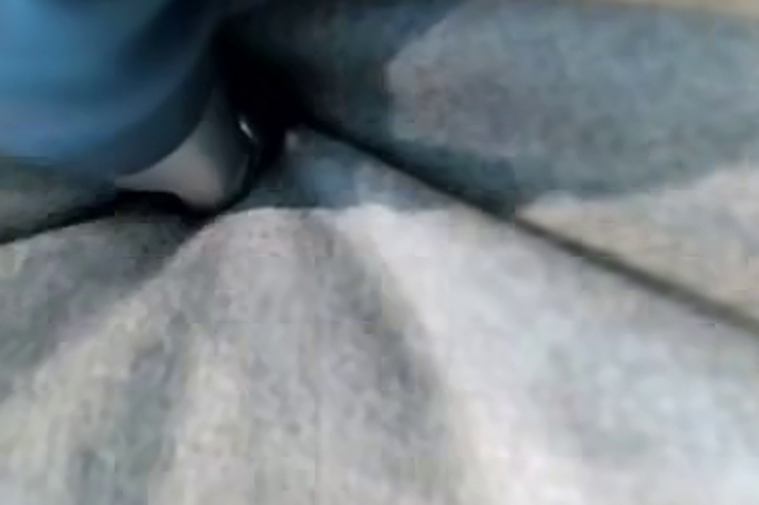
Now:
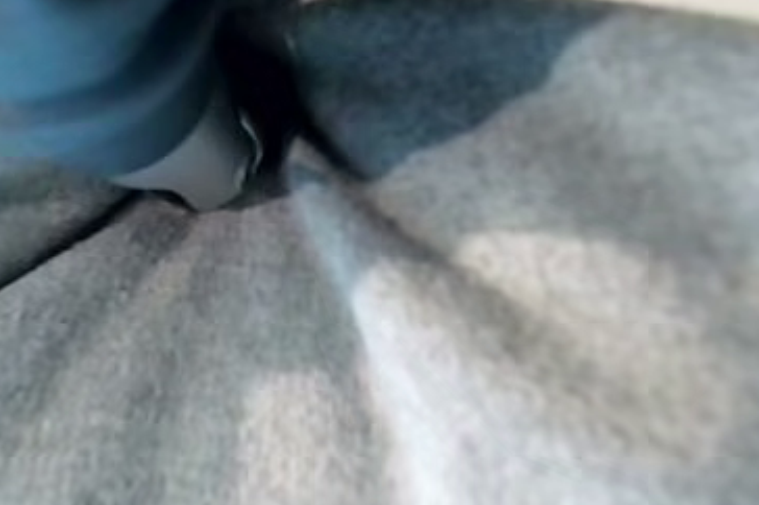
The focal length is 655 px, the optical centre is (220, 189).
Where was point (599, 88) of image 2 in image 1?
moved
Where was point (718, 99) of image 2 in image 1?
moved
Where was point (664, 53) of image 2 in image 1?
moved
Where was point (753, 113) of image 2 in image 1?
moved
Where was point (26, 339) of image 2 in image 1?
moved
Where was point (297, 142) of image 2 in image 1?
moved
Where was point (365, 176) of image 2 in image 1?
moved
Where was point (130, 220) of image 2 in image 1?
moved
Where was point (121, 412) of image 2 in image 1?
moved
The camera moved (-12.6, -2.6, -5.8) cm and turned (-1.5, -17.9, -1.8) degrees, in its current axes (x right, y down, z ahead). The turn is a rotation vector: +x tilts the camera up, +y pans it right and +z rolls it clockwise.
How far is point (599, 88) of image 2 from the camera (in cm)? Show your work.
Match in image 1: it moved, so can't triangulate
Depth by eye ≈ 7.6 cm
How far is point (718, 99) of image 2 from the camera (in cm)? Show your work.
Match in image 1: it moved, so can't triangulate
Depth by eye ≈ 7.0 cm
